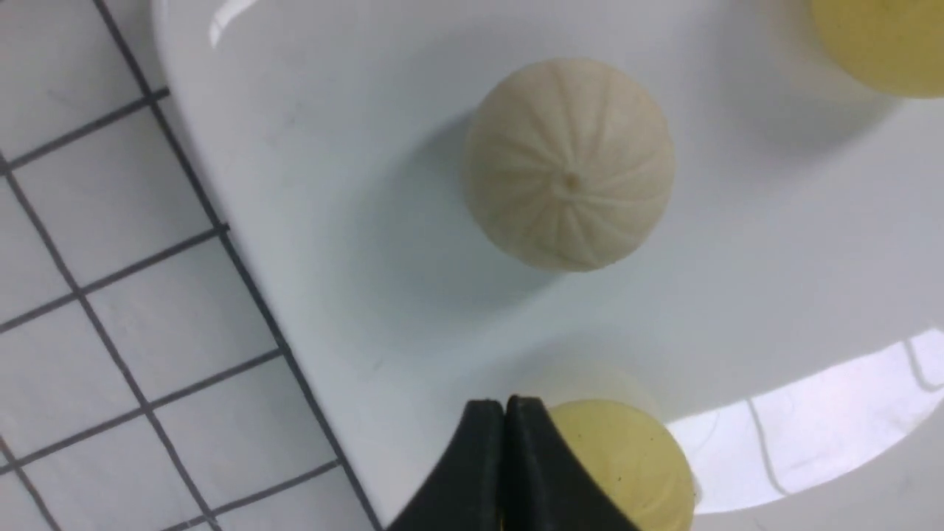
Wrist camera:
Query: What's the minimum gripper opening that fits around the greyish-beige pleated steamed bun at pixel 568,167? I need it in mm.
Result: I'd estimate 50 millimeters.
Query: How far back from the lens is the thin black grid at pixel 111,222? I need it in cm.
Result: Its depth is about 20.0 centimeters.
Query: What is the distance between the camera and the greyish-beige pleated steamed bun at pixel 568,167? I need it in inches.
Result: Roughly 5.6 inches.
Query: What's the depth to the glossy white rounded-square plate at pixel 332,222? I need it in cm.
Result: About 18.4 centimeters.
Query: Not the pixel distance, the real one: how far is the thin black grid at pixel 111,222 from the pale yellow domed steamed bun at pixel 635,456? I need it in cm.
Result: That's roughly 16.5 centimeters.
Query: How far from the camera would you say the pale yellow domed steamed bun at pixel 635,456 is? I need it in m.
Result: 0.173 meters or so.
